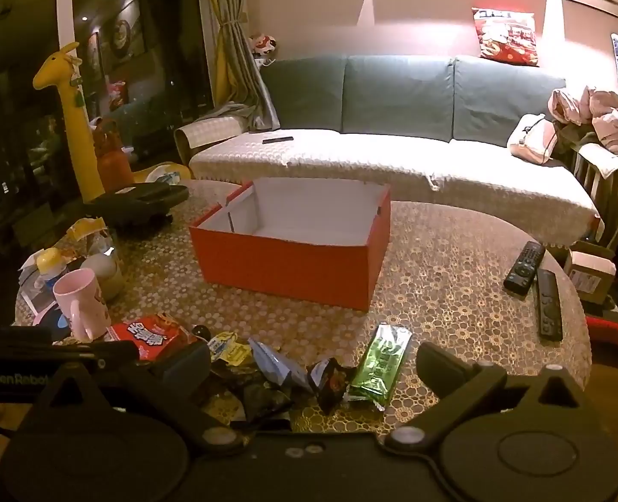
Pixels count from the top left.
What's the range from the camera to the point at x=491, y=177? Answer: 99.0 cm.
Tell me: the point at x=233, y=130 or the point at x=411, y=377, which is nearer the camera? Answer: The point at x=411, y=377.
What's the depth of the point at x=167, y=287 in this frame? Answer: 52.0 cm.
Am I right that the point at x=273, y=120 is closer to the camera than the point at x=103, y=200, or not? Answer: No.
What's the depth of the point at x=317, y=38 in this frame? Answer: 171.8 cm.
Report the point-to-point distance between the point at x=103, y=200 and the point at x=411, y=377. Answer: 74.8 cm.
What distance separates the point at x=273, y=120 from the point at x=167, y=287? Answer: 157.7 cm.
